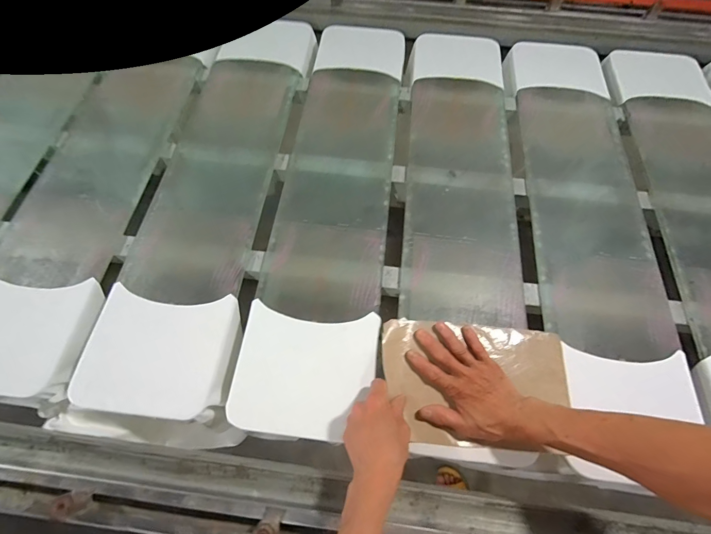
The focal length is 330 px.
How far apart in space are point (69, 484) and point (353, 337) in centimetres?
39.4

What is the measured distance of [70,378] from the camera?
0.488 metres

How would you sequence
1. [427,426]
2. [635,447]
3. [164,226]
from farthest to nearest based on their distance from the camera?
[164,226], [427,426], [635,447]

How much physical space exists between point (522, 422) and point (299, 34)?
0.934 m

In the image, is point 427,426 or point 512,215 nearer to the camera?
point 427,426

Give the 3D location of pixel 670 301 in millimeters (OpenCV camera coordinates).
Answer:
(515, 56, 545)

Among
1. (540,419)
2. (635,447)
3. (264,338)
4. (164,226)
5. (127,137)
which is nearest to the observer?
(635,447)

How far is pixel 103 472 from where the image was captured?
0.431m

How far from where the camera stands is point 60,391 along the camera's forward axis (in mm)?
489

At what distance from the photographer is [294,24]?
826mm

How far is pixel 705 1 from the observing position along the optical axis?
5.939ft

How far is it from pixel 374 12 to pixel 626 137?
0.666 metres

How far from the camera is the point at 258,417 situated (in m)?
0.459

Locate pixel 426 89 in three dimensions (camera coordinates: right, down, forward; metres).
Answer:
(0.157, -0.394, 0.738)

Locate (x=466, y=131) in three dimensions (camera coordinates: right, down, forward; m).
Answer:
(0.233, -0.284, 0.696)

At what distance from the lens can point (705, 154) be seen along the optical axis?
0.725m

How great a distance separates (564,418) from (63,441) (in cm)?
63.7

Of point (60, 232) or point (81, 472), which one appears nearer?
point (81, 472)

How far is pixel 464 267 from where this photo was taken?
561 mm

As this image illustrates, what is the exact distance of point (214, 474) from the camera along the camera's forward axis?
1.401 feet

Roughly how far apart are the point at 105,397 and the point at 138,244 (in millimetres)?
247

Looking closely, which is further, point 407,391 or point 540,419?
point 407,391

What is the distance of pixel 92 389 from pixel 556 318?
0.694 meters
